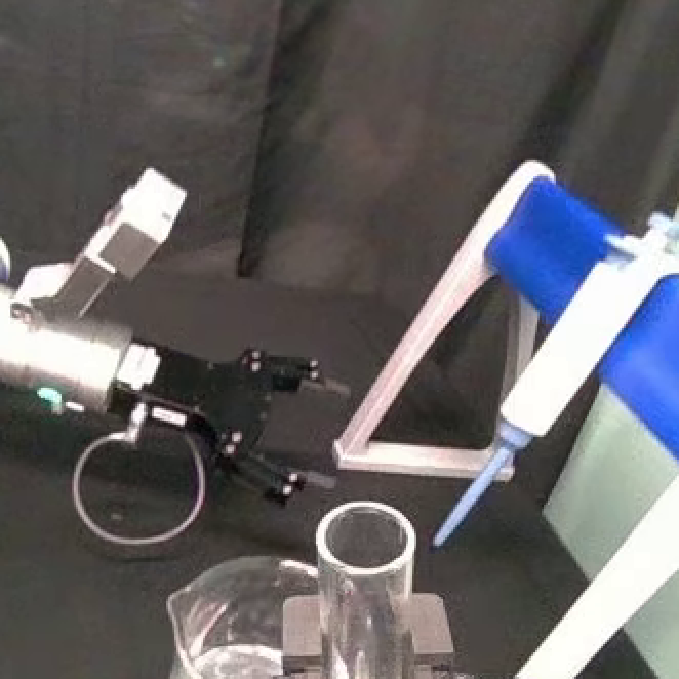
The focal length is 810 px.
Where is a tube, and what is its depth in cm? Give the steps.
Location: (366, 536)
Edges: (323, 644), (409, 644)
Span in pixels = 409 - 323 = 86 px
Physical span ≈ 1.7 cm
Depth = focal length · physical span / span in pixels = 810 · 1.7 / 86 = 16.0 cm
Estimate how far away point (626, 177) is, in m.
0.935
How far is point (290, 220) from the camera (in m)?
0.954
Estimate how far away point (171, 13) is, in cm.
78.9
